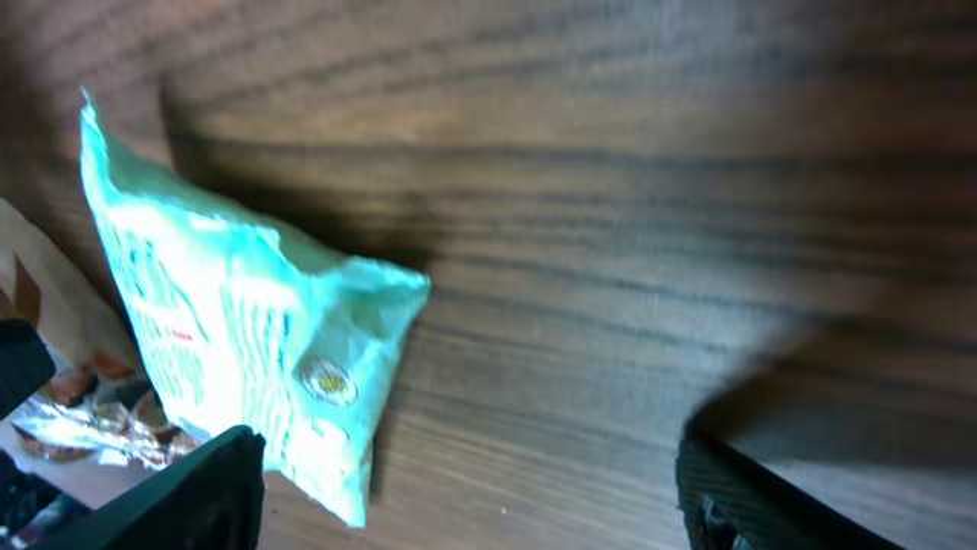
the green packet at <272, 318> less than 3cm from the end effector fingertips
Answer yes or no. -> no
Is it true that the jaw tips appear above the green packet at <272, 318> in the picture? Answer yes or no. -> no
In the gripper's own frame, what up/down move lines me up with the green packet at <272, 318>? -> 2.2cm up
